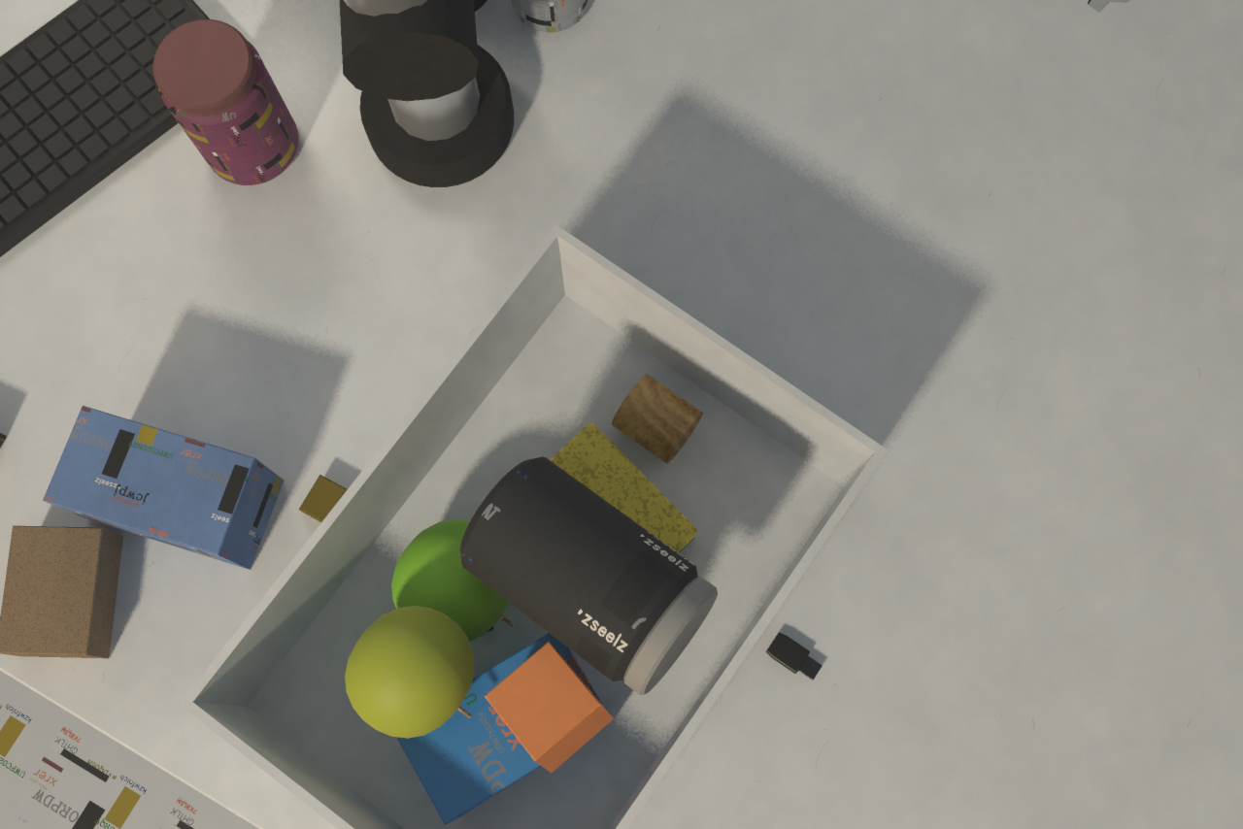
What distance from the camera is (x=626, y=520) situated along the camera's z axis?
78.9 centimetres

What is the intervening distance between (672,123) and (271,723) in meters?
0.530

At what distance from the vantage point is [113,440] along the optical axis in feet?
2.829

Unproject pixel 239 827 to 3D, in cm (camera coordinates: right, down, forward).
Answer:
(-49.5, 53.5, 168.2)

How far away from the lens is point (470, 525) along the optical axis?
78.2cm

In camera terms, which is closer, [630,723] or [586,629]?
[586,629]

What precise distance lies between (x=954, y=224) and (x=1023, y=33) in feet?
0.568

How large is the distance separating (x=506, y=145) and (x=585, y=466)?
0.860 feet

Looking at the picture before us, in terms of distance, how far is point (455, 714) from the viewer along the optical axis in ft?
2.707

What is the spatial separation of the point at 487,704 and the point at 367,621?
12.8 centimetres

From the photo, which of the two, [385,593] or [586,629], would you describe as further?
[385,593]

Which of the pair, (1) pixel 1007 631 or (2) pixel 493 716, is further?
(1) pixel 1007 631

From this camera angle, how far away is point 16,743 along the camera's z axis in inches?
67.24

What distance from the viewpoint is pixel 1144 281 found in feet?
3.187

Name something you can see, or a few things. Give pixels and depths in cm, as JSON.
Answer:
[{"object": "block", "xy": [549, 708], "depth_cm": 77.1}]

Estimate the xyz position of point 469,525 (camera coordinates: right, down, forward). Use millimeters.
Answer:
(-92, 67, 783)

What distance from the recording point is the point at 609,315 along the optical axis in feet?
3.078

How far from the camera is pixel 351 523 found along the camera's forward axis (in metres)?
0.842
